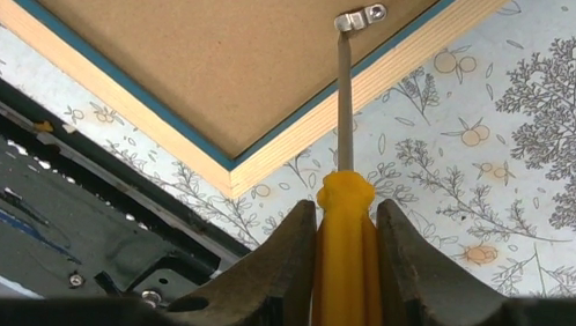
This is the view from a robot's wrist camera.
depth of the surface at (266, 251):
10.3 cm.
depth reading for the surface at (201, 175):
27.2 cm.
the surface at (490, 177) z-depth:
27.0 cm.
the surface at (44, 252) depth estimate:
35.5 cm.
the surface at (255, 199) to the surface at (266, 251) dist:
20.4 cm.
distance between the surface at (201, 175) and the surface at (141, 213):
8.1 cm.
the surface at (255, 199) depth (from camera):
30.6 cm.
